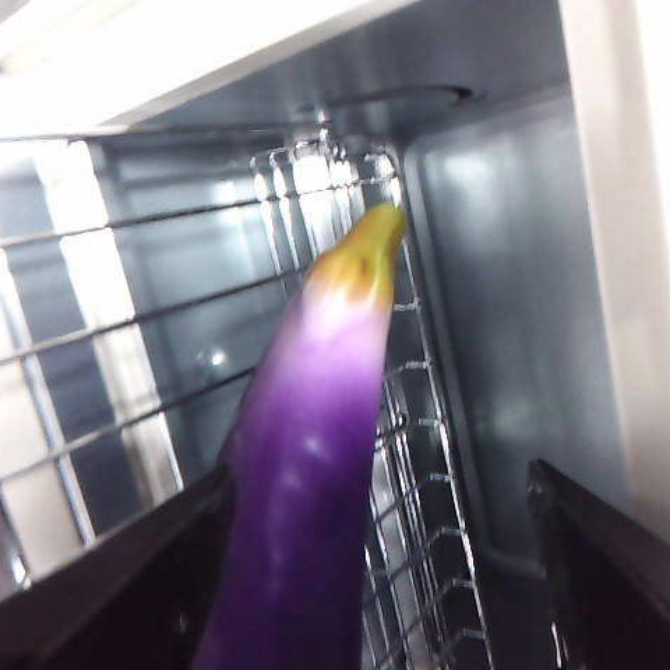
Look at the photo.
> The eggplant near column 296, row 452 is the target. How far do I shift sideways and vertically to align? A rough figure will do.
18 millimeters left and 3 millimeters up
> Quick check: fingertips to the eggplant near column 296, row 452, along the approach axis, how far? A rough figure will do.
7 millimeters
